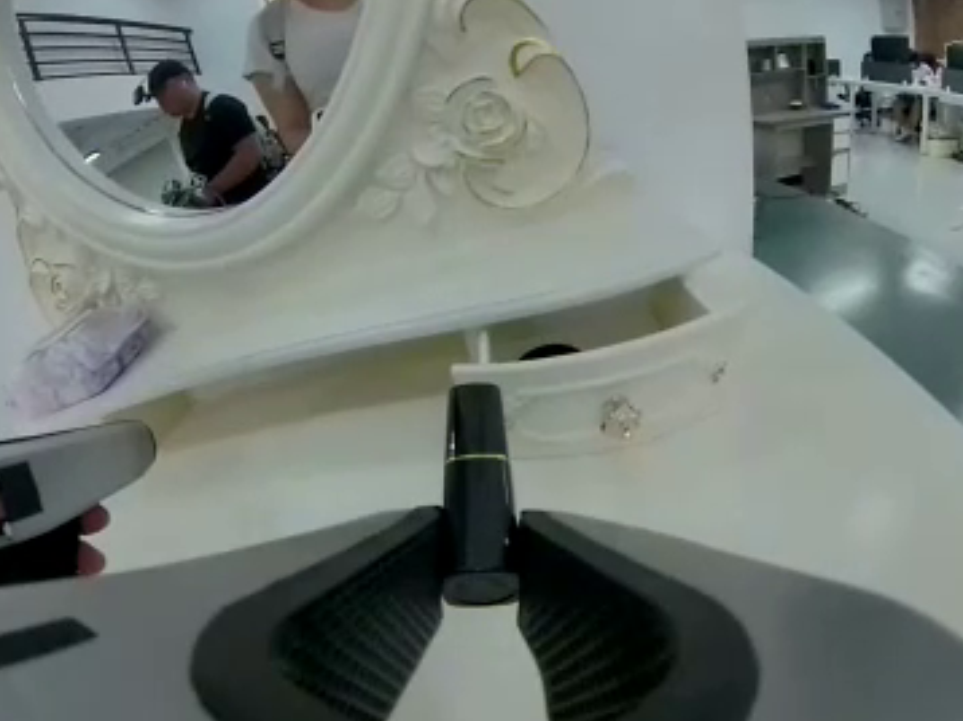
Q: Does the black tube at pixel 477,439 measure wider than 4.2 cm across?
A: No.
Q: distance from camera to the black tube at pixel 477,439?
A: 122 mm.
